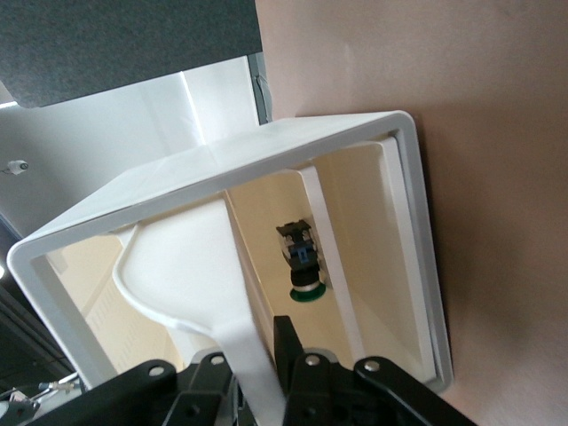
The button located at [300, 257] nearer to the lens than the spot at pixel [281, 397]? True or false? false
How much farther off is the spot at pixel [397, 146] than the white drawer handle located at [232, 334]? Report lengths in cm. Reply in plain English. Depth difference is 15.0 centimeters.
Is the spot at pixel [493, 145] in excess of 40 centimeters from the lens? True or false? false
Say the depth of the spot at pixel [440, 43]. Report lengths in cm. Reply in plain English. It's about 21.8 centimeters away.
